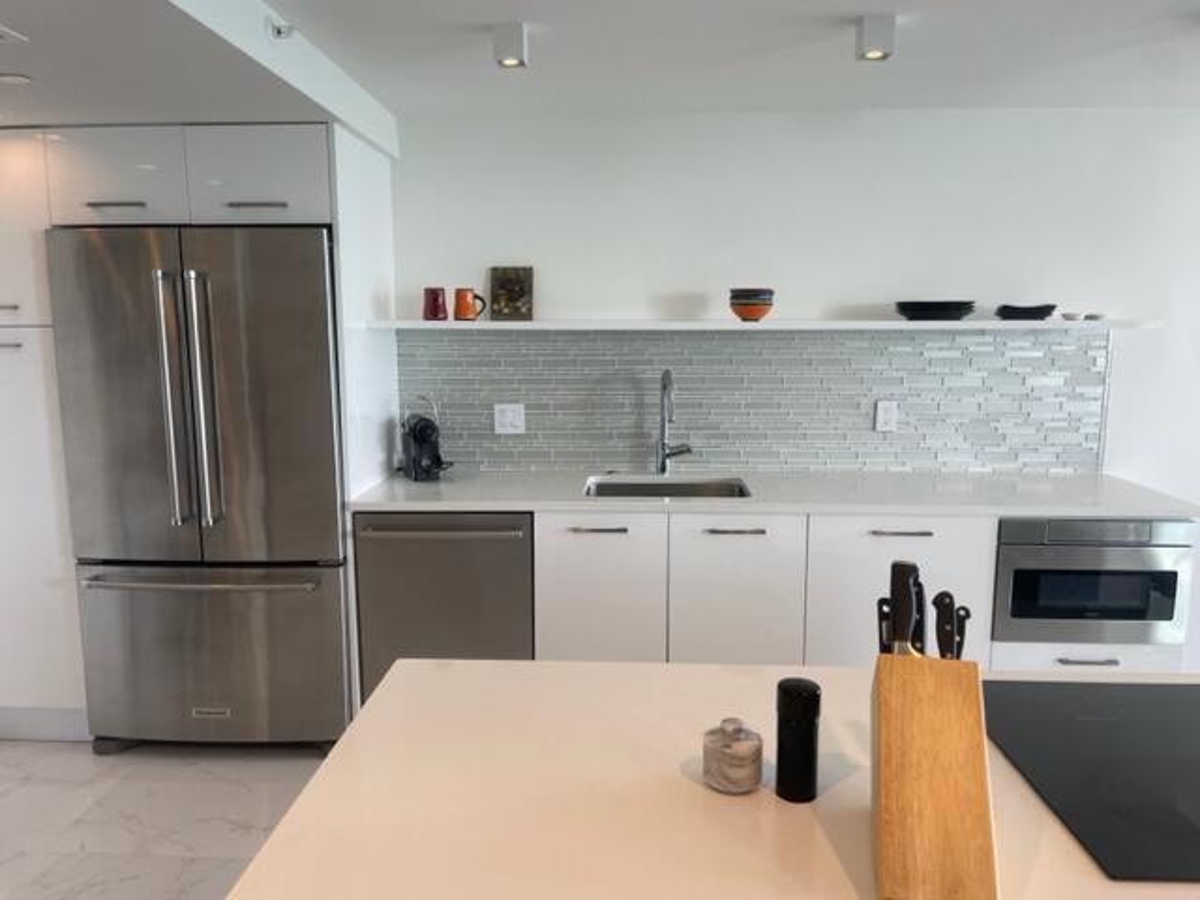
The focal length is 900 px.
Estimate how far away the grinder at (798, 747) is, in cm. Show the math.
Opposite edges: (799, 677), (797, 803)
Actual size ≈ 16.0 cm
Apparent size = √((799 − 797)² + (803 − 677)²) = 126 px
Distance from the camera = focal length × actual size ÷ apparent size = 900 × 16.0 ÷ 126 = 114.3 cm
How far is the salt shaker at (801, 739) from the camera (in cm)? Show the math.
Opposite edges: (799, 677), (797, 803)
Actual size ≈ 16.0 cm
Apparent size = √((799 − 797)² + (803 − 677)²) = 126 px
Distance from the camera = focal length × actual size ÷ apparent size = 900 × 16.0 ÷ 126 = 114.3 cm
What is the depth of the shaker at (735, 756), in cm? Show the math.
Opposite edges: (732, 717), (732, 795)
Actual size ≈ 10.2 cm
Apparent size = 795 − 717 = 78 px
Distance from the camera = focal length × actual size ÷ apparent size = 900 × 10.2 ÷ 78 = 117.7 cm
